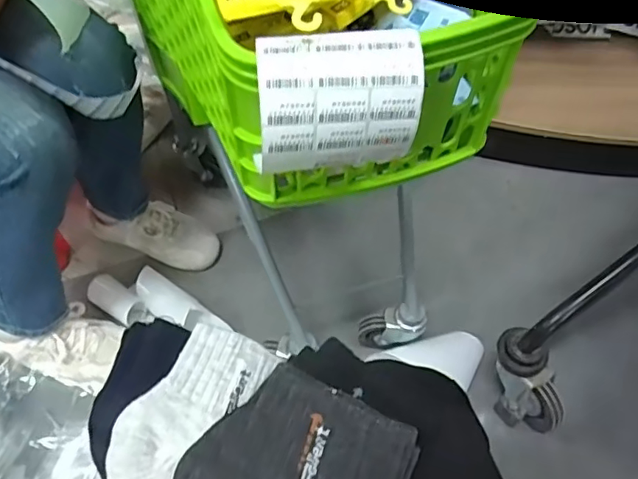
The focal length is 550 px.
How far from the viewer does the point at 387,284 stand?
2.949 ft

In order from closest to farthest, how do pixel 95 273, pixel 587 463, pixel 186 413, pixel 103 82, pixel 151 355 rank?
pixel 186 413 → pixel 151 355 → pixel 103 82 → pixel 587 463 → pixel 95 273

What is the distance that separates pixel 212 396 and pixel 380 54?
8.87 inches

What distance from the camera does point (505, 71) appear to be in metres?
0.420

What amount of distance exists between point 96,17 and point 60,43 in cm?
5.7

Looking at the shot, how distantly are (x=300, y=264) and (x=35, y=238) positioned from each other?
1.353 ft

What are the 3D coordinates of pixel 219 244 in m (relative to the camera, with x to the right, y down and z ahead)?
(-0.173, 0.008, 0.952)

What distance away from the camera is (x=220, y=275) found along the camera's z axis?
933 millimetres

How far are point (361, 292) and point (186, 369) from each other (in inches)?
23.65

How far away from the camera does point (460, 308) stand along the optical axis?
0.873m

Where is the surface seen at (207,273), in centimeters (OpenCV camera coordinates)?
(-18.9, 5.8, 93.2)

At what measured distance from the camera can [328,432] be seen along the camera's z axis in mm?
259

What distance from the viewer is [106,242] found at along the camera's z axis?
2.999 ft

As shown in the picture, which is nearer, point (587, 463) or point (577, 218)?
point (587, 463)

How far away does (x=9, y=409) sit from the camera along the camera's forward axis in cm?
71.7

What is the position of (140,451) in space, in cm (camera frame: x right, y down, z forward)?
(-9.2, 10.9, 28.2)

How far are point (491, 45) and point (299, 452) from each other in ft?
0.958

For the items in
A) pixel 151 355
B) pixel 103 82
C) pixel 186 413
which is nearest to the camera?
pixel 186 413

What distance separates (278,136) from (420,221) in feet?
2.158

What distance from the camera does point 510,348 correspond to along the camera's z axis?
0.702 meters

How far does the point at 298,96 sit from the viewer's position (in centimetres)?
33.5

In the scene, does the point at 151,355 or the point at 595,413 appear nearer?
the point at 151,355

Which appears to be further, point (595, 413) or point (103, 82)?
point (595, 413)
